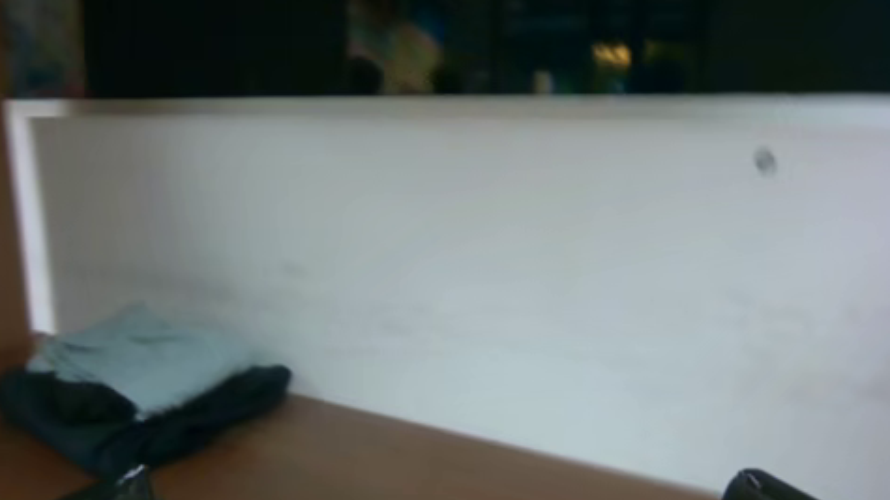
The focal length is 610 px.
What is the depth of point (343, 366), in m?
0.79
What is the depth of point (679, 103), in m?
0.57
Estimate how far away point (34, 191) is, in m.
0.99
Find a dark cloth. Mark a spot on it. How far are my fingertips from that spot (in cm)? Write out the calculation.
Where the fingertips would meet: pixel (437, 497), depth: about 9.5 cm
Dark cloth: pixel (72, 414), depth: about 64.4 cm
Forward = object depth - fingertip depth = 64.4 - 9.5 = 54.9 cm
Right of the fingertips: about -39.1 cm
Down from the fingertips: about 11.5 cm
Total distance = sqrt(forward^2 + right^2 + down^2) = sqrt(54.9^2 + (-39.1)^2 + 11.5^2) = 68.4 cm
